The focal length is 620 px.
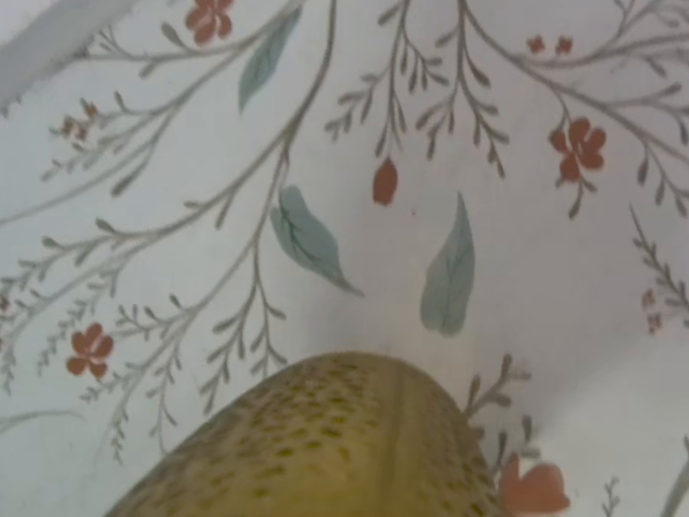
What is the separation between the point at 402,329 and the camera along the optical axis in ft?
0.503

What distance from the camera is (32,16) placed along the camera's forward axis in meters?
0.238

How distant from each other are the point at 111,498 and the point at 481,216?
0.403ft

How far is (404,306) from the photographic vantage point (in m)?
0.154

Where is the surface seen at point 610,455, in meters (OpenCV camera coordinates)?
(0.058, 0.041, 0.126)

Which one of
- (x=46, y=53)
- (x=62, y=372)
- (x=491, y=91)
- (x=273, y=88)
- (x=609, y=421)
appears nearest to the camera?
(x=609, y=421)

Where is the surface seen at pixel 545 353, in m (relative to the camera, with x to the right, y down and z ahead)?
(0.046, 0.021, 0.135)

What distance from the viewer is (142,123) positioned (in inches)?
7.80

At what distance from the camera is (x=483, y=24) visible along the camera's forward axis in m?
0.150

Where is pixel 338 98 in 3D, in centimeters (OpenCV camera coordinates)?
(0.0, -3.9, 16.8)

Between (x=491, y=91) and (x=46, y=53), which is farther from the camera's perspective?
(x=46, y=53)

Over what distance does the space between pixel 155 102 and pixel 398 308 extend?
0.092 meters

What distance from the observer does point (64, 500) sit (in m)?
0.199

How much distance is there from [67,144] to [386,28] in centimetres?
10.2

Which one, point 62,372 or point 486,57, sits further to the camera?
point 62,372

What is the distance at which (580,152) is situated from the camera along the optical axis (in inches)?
5.31

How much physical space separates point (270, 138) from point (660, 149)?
0.102 meters

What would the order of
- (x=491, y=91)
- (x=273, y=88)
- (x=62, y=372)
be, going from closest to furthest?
(x=491, y=91) → (x=273, y=88) → (x=62, y=372)

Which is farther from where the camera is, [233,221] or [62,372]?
[62,372]

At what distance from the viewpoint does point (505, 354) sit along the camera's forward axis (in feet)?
0.459

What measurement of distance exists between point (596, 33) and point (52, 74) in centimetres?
16.1

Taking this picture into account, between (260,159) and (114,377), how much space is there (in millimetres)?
69

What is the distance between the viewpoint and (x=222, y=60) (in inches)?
7.35
